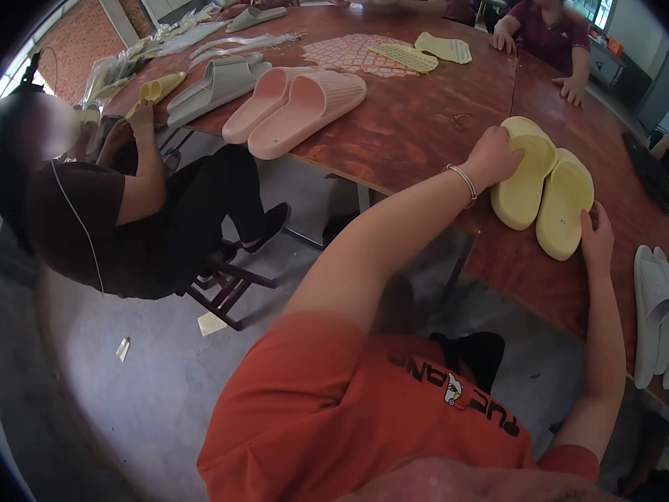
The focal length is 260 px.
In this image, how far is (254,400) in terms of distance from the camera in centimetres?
14.3

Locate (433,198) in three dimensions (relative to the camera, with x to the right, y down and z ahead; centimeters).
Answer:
(10.2, -5.6, 25.1)

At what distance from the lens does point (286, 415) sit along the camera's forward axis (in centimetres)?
13.3

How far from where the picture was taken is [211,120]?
465 mm

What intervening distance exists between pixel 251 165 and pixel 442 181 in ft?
1.949

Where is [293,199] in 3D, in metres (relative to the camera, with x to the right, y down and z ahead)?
(-0.195, -0.241, 1.181)

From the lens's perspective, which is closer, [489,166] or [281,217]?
[489,166]

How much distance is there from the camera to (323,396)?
0.152 metres

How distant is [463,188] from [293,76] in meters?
0.348

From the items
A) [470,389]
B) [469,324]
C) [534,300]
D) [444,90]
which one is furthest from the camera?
[469,324]

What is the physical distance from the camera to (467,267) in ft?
0.954

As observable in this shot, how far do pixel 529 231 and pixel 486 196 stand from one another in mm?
81

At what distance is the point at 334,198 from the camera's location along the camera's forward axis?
4.299ft

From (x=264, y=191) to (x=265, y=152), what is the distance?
915 mm

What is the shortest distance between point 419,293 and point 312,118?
0.791m

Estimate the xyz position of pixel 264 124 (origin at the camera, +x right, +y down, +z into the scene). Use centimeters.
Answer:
(-11.8, -21.1, 38.2)

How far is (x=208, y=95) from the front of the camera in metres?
0.480

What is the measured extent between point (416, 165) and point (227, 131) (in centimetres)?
32.7

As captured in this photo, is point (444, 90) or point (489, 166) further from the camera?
point (444, 90)

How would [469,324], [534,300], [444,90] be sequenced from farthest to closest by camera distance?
[469,324] → [444,90] → [534,300]

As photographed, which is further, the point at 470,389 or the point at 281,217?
the point at 281,217

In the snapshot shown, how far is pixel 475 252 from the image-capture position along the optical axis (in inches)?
11.39

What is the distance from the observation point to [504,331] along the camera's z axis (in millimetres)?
901
